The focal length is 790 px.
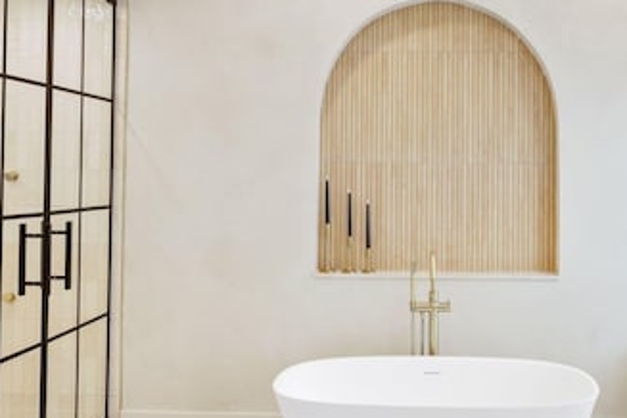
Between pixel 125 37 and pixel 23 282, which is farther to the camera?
pixel 125 37

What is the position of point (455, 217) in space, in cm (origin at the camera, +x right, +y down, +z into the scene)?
(74, 5, 408)

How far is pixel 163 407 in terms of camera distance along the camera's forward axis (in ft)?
13.5

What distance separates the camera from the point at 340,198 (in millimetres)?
4153

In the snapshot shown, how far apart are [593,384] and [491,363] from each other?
561 mm

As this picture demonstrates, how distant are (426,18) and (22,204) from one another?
212 centimetres

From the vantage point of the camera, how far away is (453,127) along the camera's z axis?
4.07m

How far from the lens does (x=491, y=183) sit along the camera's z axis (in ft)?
13.2

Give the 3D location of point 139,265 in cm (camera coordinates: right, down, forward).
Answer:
(-85, 27, 411)

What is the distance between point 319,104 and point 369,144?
14.3 inches

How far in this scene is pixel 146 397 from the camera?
414cm

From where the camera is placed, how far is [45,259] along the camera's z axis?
332cm

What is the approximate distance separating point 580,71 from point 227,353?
7.31 ft

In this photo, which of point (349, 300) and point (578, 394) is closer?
point (578, 394)

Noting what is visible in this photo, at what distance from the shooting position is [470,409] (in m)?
2.79

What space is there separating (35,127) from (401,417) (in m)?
1.79

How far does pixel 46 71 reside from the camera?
3337 millimetres

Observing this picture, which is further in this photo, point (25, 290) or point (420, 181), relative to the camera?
point (420, 181)

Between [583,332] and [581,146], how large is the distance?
911 mm

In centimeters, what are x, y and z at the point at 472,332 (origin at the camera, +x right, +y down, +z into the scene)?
(79, 61, 388)

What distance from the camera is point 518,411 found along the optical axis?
2787 mm
